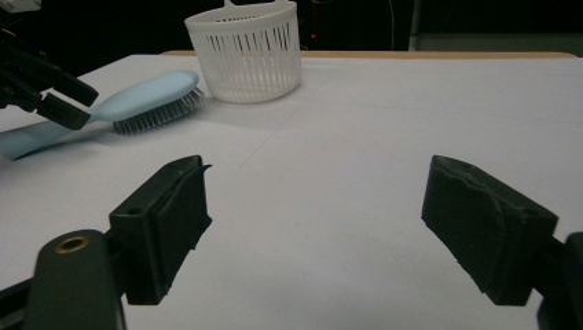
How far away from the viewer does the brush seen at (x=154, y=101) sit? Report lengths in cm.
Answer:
Roughly 32.1cm.
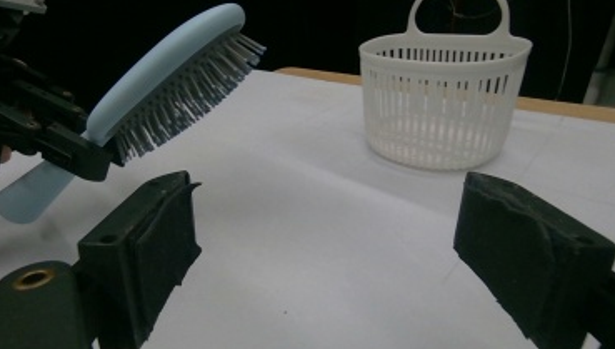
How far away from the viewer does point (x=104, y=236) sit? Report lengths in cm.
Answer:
Roughly 6.5cm.
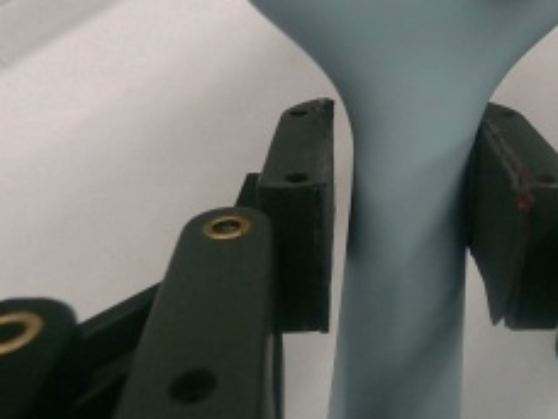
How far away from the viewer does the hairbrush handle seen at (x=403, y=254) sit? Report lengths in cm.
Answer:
Roughly 8.4cm.
